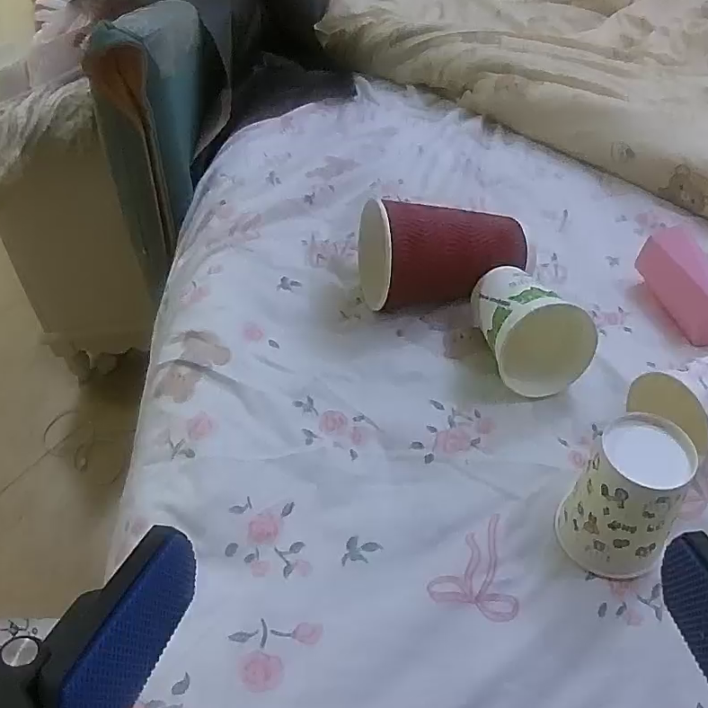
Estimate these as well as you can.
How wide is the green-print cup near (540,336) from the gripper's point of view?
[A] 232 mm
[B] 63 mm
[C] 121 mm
B
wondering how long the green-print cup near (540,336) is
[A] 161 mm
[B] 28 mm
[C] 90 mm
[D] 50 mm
C
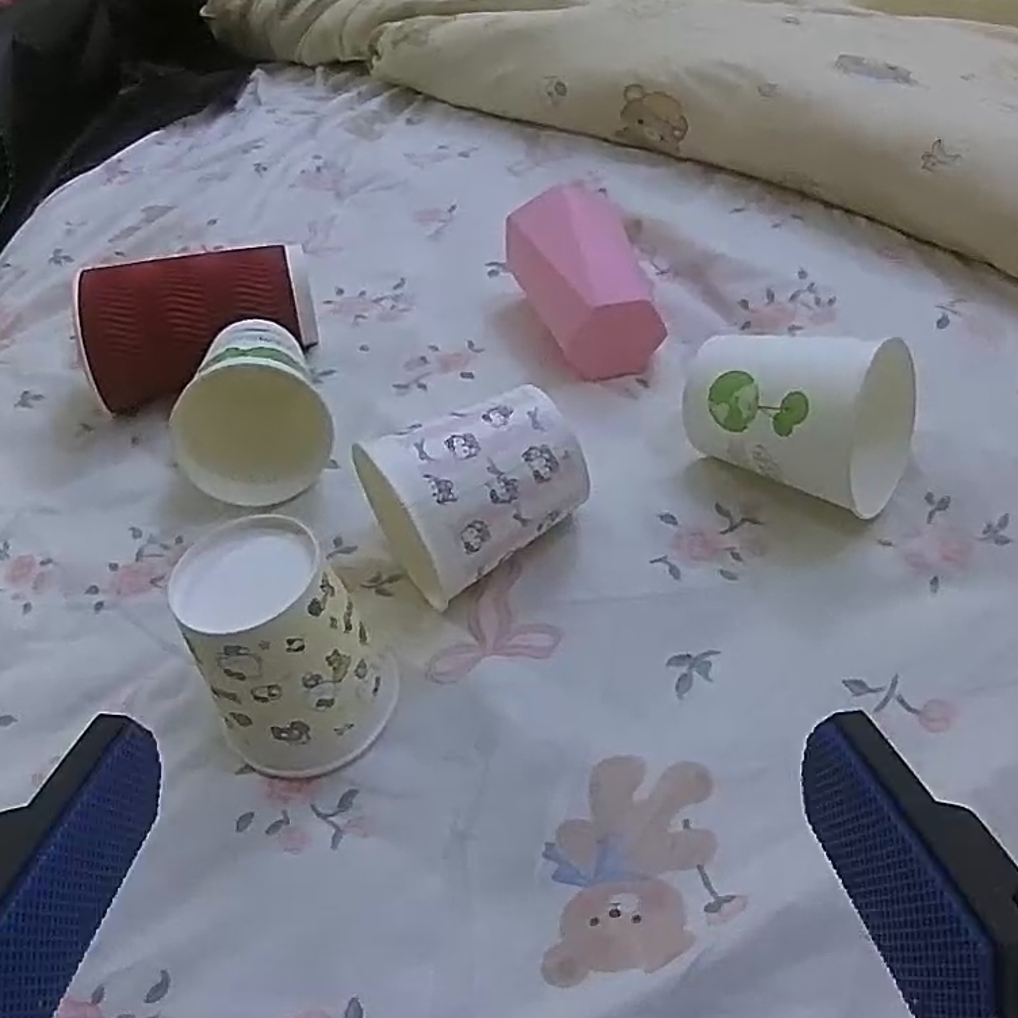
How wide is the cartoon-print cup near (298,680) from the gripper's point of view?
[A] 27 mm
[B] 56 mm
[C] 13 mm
B
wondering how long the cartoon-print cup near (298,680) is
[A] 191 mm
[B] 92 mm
B
